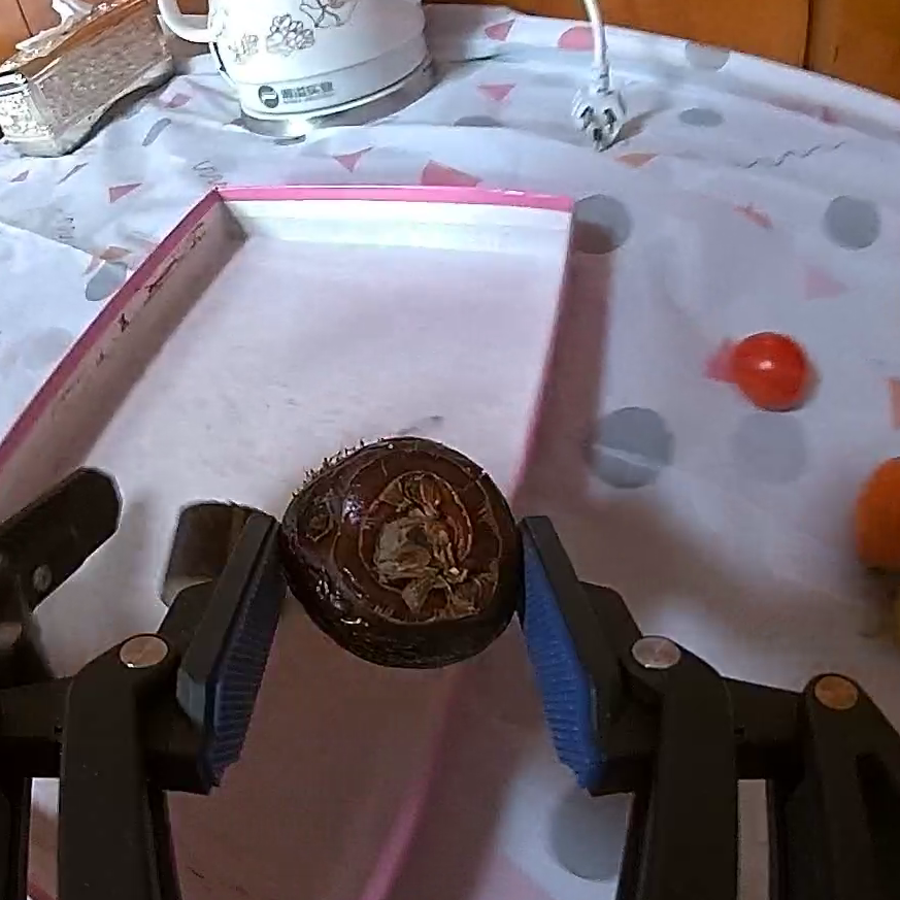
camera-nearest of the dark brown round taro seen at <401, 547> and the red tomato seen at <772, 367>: the dark brown round taro
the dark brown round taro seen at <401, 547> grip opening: 41 mm
